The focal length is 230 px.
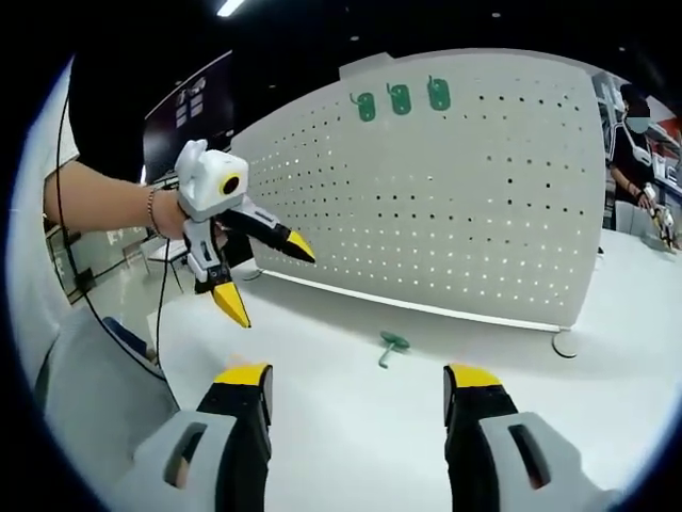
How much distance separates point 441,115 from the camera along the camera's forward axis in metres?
0.219

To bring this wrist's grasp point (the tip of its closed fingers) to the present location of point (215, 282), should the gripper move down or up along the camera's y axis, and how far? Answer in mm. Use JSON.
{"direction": "up", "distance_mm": 36}

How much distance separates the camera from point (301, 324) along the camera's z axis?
357mm

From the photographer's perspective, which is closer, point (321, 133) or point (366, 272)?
point (321, 133)

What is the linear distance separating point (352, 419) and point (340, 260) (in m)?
0.272

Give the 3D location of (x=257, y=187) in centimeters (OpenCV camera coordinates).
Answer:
(-22.1, -16.9, 46.0)

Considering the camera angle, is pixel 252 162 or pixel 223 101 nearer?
pixel 252 162

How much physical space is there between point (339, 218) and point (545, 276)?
1.076 ft

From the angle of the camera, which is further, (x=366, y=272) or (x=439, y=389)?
(x=366, y=272)

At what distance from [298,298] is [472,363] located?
333 mm

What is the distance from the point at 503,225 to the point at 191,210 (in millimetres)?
361

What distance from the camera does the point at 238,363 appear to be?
0.905 ft

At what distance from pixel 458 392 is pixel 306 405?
0.642 feet

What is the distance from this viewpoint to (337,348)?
0.974 feet

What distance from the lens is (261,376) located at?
8.6 centimetres

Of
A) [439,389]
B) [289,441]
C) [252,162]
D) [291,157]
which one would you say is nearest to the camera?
[289,441]

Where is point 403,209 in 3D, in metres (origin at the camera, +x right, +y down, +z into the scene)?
(0.068, -0.072, 0.303)

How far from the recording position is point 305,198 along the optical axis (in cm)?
39.3

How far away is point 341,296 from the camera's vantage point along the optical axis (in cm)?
42.6

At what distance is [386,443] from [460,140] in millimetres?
337

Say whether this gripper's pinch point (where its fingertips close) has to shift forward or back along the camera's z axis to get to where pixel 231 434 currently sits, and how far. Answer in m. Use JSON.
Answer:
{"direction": "back", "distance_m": 0.082}

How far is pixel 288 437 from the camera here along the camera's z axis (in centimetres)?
17.0

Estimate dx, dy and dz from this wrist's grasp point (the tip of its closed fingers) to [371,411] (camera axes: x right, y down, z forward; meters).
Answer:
(0.006, 0.101, 0.070)

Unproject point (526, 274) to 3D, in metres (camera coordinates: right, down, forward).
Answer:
(0.228, 0.017, 0.235)

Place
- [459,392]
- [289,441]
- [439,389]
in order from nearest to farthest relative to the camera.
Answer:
[459,392] → [289,441] → [439,389]

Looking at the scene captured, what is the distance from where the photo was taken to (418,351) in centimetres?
27.1

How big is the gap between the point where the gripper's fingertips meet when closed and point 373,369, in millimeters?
148
